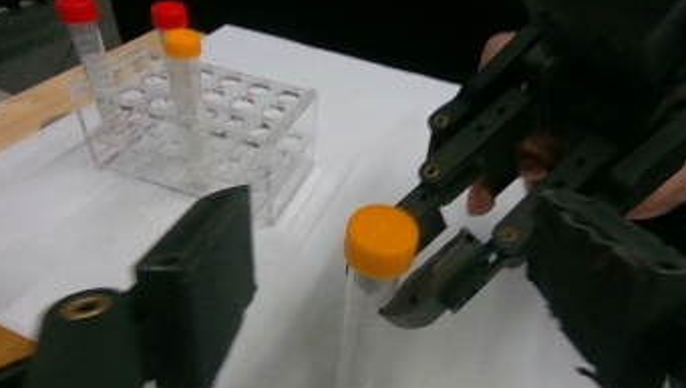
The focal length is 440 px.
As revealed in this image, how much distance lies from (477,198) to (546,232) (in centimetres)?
10.1

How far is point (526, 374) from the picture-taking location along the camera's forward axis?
248 millimetres

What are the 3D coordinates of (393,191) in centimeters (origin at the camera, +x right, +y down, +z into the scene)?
(4.2, -0.2, 36.0)

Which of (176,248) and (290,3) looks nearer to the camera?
(176,248)

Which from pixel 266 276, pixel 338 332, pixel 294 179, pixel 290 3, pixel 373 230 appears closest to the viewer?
pixel 373 230

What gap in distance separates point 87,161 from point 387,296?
0.312 m

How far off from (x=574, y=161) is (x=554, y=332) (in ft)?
0.566

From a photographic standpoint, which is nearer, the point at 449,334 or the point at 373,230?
the point at 373,230

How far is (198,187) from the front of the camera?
1.103 feet

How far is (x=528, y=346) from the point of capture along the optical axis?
0.262 meters

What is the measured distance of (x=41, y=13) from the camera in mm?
2016

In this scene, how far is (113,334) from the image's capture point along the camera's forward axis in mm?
65

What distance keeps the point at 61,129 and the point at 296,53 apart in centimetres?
27.2

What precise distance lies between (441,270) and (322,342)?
0.442ft

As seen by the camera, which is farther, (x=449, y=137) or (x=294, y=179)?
(x=294, y=179)

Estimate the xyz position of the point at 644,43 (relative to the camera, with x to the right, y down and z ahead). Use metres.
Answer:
(0.083, -0.042, 0.119)

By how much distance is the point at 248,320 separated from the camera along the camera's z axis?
26.0 centimetres

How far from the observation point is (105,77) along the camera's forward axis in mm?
304

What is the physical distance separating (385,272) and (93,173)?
1.000 ft

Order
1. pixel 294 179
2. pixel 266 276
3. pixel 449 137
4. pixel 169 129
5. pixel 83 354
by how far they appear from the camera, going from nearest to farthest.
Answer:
1. pixel 83 354
2. pixel 449 137
3. pixel 266 276
4. pixel 169 129
5. pixel 294 179

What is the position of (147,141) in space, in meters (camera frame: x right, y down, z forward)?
(-0.144, -0.039, 0.326)

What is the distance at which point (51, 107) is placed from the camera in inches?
17.41

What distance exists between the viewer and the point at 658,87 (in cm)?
13.4
